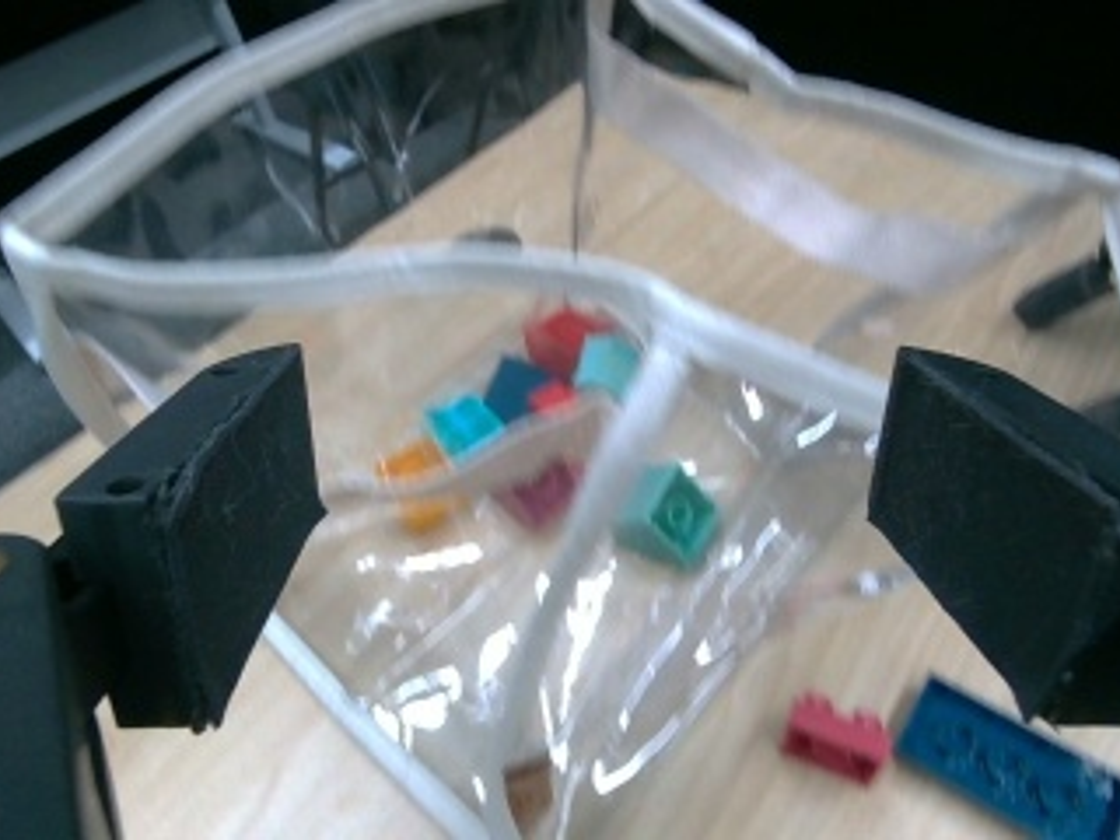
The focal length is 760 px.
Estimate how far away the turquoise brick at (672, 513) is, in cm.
32.6
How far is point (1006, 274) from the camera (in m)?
0.412
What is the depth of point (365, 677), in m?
0.311
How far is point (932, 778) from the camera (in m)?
0.260
